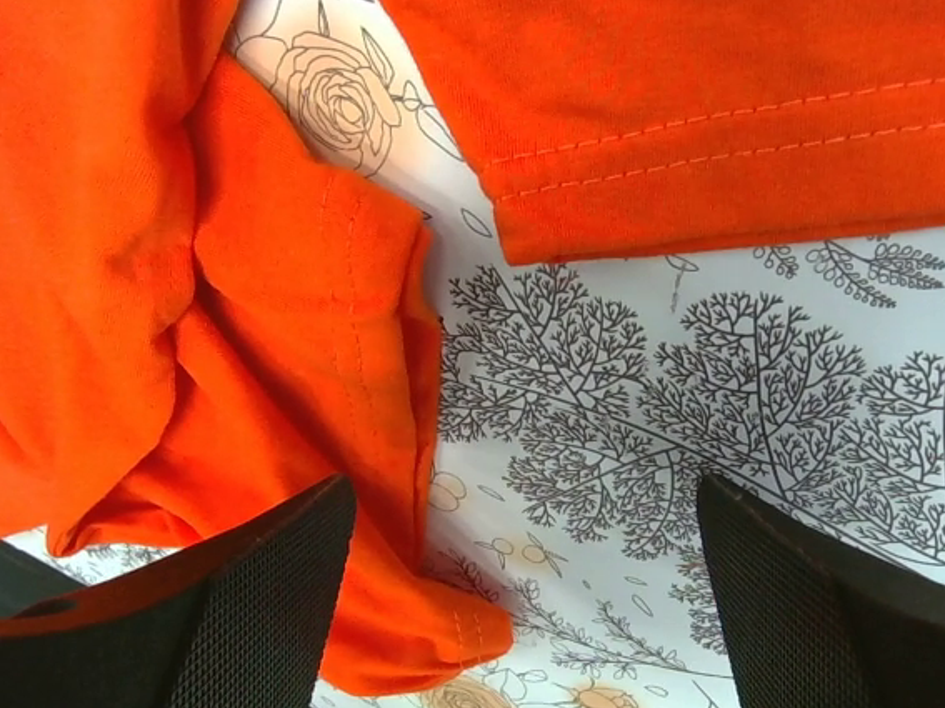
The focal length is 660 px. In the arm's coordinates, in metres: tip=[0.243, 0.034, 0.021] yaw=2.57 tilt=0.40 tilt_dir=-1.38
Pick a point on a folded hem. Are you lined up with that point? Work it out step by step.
Folded hem: pixel (477, 633)
Where the gripper would land: (540, 452)
Gap right in the picture ≈ -0.013 m
Gap up in the picture ≈ -0.055 m
Picture right, in the arm's axes = (cos(yaw), sin(yaw)) = (cos(2.57), sin(2.57)) = (-0.841, 0.541)
Picture up, in the arm's axes = (-sin(yaw), cos(yaw)) = (-0.541, -0.841)
Move = gap right * picture right + gap up * picture up = -0.013 * (-0.841, 0.541) + (-0.055) * (-0.541, -0.841) = (0.041, 0.039) m
New position = tip + move = (0.243, 0.034) + (0.041, 0.039) = (0.284, 0.073) m
Length of the move = sqrt(0.041^2 + 0.039^2) = 0.057 m
Lined up (within 0.02 m)? 0.057 >= 0.02, so no
